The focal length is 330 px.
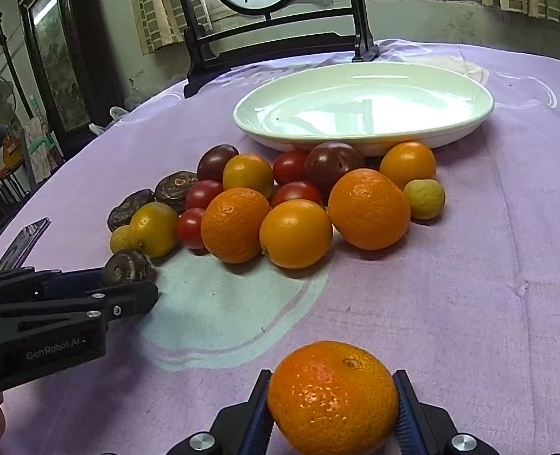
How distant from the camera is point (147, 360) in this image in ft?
0.530

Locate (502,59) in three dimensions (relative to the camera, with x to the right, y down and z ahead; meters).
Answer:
(0.352, -0.312, 0.428)

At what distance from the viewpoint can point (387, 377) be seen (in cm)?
9.4

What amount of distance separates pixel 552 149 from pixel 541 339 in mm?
205

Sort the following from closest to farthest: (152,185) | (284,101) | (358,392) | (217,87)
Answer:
1. (358,392)
2. (152,185)
3. (284,101)
4. (217,87)

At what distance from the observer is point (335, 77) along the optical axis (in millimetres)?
405

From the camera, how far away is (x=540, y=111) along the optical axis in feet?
0.901

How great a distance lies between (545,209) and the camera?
0.169m

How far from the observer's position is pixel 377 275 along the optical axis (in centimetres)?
16.6

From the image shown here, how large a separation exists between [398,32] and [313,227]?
44.72 inches

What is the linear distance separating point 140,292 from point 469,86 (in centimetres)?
36.1

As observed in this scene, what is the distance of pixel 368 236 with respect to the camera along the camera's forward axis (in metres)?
0.165

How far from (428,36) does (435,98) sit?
873mm

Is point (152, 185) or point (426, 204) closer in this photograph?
point (426, 204)

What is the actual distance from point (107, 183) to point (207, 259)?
0.258 meters

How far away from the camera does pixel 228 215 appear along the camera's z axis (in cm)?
18.2

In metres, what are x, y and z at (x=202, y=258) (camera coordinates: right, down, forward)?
(-0.051, 0.019, 0.215)

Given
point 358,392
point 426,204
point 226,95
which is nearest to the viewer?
point 358,392

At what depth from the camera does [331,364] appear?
9.5cm

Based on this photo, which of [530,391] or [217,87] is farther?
[217,87]

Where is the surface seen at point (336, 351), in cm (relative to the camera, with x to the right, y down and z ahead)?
(1.8, 4.0, 10.1)

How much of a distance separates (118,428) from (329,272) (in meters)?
0.141

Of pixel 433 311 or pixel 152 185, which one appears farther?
pixel 152 185
